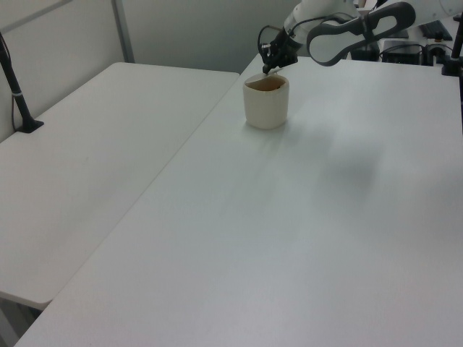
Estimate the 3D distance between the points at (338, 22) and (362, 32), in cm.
9.3
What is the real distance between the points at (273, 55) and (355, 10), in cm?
27.0
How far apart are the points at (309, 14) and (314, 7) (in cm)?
2.3
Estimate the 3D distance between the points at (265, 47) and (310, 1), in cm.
20.5
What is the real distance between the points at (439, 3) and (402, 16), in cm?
7.3
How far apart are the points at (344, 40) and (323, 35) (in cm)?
5.3
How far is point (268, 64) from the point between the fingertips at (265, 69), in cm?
3.5
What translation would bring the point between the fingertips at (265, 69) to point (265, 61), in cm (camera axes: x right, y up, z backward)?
-0.4, 1.0, 5.7
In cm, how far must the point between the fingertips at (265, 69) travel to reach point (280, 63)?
5.8
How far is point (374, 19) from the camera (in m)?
0.958
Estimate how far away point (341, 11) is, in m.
1.078
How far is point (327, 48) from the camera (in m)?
1.034
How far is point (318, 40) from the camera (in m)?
1.037
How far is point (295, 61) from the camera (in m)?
1.297
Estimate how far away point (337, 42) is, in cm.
101.9
